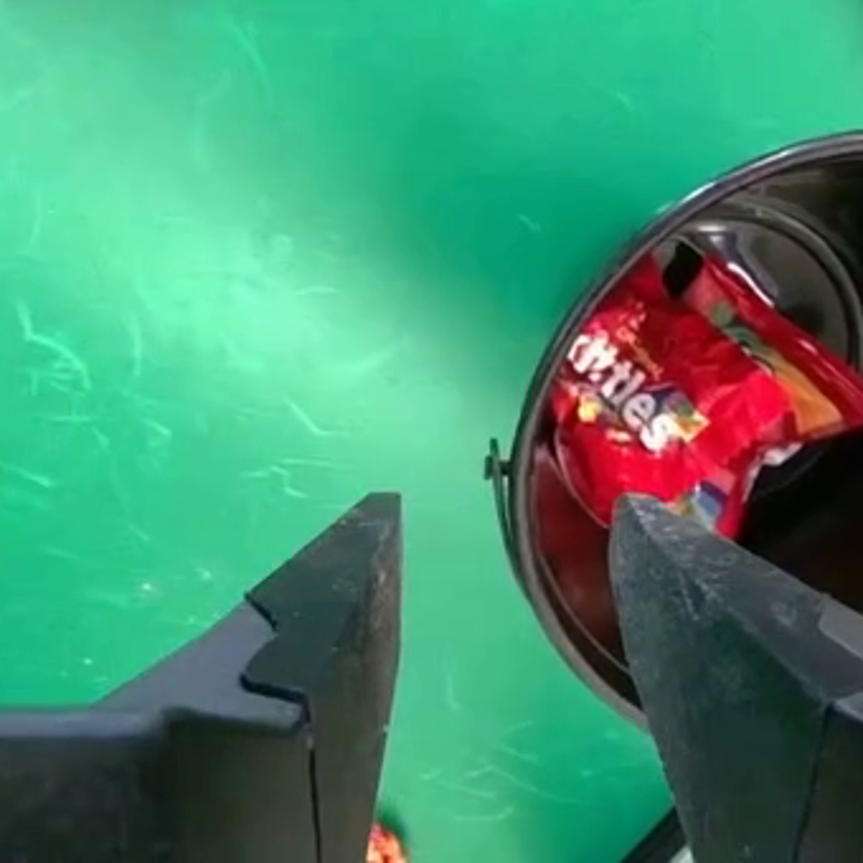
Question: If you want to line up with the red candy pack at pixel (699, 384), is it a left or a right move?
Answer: right

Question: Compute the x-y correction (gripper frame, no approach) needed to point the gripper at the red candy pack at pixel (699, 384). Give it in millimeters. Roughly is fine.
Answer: right 60 and down 23

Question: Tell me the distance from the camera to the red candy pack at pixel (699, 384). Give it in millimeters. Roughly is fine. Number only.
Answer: 236

